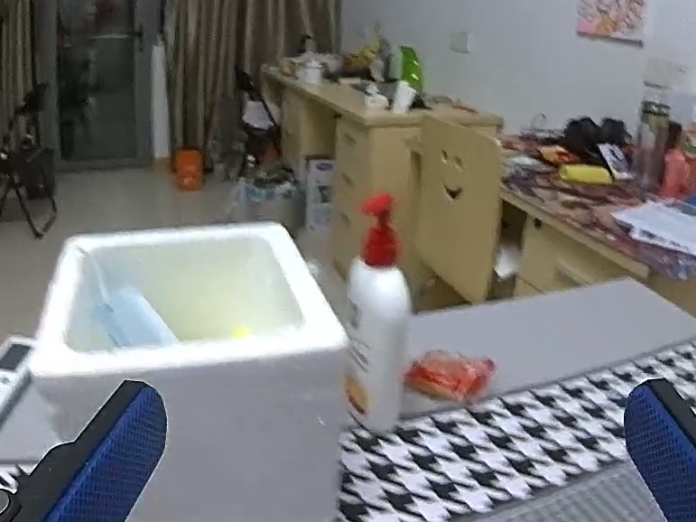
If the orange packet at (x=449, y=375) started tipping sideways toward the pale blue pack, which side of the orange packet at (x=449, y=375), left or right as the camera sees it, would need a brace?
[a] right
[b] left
b

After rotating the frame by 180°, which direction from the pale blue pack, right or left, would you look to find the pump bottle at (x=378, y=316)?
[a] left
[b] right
a

